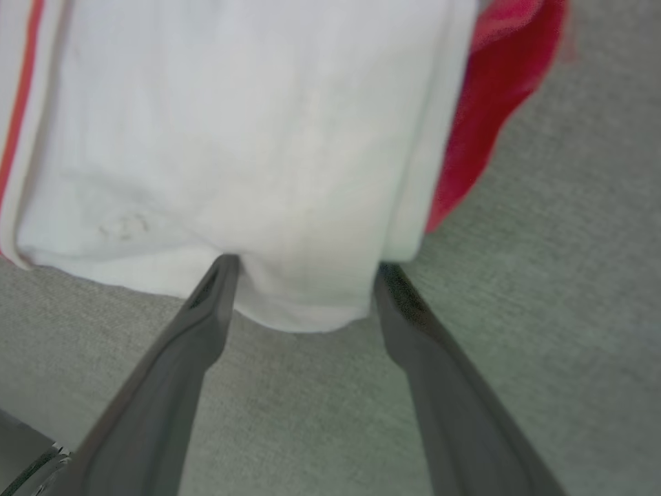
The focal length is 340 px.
Tell me which of the spot at column 479, row 134 and the spot at column 575, row 415 sits nearer to the lens.
[A] the spot at column 575, row 415 [B] the spot at column 479, row 134
-> [B]
Tell me which of the spot at column 589, row 270 and the spot at column 438, row 377 sits nearer to the lens.
[A] the spot at column 589, row 270 [B] the spot at column 438, row 377
-> [B]
Tell me which of the spot at column 284, row 393 and the spot at column 606, row 136 sits nearer to the lens.
[A] the spot at column 606, row 136 [B] the spot at column 284, row 393
-> [A]
Could you tell me how far apart the spot at column 479, row 134 and the spot at column 284, row 393 really are?
[A] 5.6cm [B] 10.0cm [C] 1.8cm [D] 3.2cm
-> [B]
The spot at column 474, row 236 is how far from the camera?
[A] 5.7cm [B] 10.0cm [C] 17.5cm [D] 3.2cm
-> [B]
